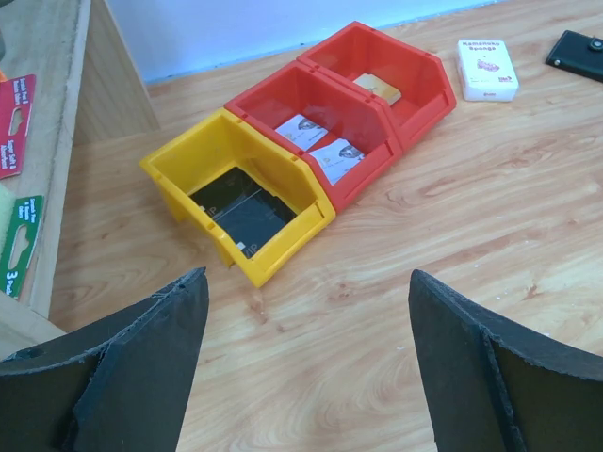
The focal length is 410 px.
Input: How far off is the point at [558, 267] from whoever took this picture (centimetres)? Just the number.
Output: 42
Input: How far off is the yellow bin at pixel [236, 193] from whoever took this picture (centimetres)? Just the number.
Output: 49
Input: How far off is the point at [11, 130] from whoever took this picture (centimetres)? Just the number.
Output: 26
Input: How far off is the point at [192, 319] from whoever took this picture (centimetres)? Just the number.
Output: 13
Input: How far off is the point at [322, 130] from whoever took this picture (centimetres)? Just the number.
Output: 55
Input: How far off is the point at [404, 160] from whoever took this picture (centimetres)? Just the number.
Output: 52
